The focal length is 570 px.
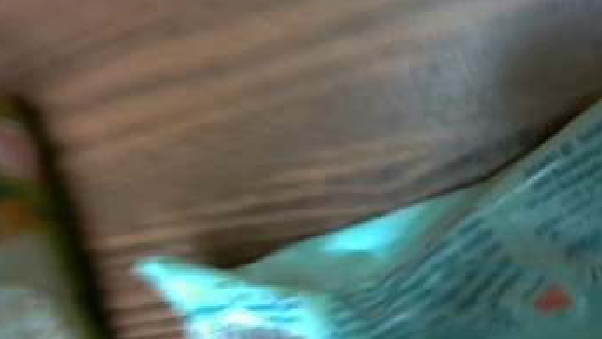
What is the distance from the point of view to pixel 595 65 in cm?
9.8

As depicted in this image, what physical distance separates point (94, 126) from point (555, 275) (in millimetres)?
115

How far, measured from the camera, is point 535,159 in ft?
0.34

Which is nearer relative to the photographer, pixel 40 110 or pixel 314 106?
pixel 314 106

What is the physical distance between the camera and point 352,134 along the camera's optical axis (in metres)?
0.12

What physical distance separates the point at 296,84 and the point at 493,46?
0.04 metres

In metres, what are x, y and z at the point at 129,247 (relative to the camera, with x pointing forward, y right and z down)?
(0.153, -0.044, 0.021)

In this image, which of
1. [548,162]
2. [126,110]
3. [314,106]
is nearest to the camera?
[548,162]

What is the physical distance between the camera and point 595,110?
0.10 meters

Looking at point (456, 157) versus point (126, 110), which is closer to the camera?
point (456, 157)

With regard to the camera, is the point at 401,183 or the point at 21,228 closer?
the point at 401,183

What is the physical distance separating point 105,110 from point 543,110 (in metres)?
0.10

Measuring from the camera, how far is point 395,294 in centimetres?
11.8

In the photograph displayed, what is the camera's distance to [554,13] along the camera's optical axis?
0.327 feet

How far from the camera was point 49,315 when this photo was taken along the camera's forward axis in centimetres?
14.2

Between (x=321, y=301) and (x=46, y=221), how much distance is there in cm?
7.3

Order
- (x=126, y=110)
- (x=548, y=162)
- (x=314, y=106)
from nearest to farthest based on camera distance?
(x=548, y=162) < (x=314, y=106) < (x=126, y=110)

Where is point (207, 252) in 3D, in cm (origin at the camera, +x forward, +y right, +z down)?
(14.3, -2.2, 2.1)

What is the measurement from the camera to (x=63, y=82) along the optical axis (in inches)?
5.95

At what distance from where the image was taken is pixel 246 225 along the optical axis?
5.37 inches

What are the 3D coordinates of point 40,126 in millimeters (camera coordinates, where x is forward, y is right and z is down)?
(157, -67, -11)

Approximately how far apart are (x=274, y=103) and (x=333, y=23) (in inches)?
0.86
